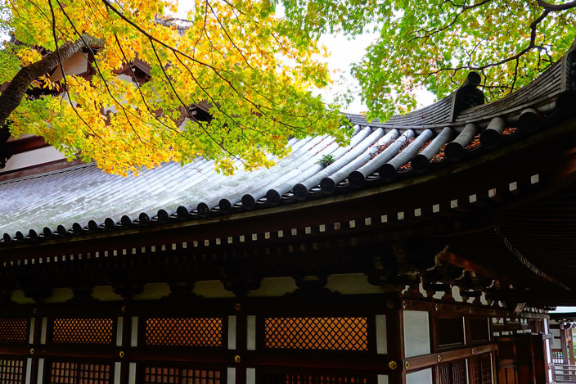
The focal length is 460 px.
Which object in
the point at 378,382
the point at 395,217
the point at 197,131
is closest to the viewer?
the point at 395,217

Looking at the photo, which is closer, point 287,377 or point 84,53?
point 287,377

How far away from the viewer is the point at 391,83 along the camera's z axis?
8.59 metres

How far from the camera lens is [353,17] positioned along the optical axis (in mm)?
7338

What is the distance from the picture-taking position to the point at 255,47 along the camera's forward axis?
20.8 feet

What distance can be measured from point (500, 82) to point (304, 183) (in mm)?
7106

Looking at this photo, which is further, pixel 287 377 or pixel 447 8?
pixel 447 8

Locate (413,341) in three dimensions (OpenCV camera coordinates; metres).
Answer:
(1.56, 1.85, 5.71)

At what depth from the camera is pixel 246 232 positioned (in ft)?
15.9

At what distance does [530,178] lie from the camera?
324cm

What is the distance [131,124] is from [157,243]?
2489 millimetres

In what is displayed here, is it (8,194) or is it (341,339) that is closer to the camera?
(341,339)

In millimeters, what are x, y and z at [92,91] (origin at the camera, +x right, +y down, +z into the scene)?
(-3343, -1714, 7949)

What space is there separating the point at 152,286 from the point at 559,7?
6747mm

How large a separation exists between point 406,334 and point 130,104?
6070 mm

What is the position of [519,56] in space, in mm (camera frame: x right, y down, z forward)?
(4146, -2402, 8610)

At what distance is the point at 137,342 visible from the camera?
23.0 ft

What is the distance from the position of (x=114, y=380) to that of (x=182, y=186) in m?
3.26

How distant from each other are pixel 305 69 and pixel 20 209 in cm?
663

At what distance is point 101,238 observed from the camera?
5.67 meters

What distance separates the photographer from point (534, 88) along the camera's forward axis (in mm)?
3668

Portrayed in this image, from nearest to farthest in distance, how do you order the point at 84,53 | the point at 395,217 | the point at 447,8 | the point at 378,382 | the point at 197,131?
1. the point at 395,217
2. the point at 378,382
3. the point at 197,131
4. the point at 447,8
5. the point at 84,53

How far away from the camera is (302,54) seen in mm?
6615
